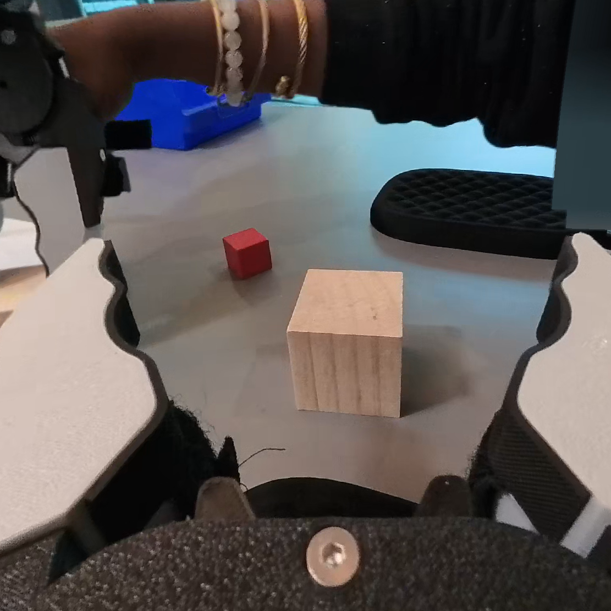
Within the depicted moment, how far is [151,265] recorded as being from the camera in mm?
350

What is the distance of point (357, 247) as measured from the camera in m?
0.35

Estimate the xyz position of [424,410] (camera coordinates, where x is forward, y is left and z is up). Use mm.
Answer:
(221, -59, -49)

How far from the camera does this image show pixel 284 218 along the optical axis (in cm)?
39.7

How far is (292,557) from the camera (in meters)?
0.05

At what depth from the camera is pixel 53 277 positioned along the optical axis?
10.6cm

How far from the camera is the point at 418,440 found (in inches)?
8.20

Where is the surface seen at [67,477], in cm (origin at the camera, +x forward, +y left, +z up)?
(6.8, 3.3, -2.3)

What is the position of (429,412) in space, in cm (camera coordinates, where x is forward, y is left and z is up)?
(21.8, -6.1, -4.9)

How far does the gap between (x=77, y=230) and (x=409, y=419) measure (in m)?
0.19

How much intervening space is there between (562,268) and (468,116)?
24.6cm

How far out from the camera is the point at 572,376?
0.07 meters

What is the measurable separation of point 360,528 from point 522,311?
0.25 metres

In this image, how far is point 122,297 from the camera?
100mm

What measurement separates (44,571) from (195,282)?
0.911ft

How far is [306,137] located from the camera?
23.34 inches
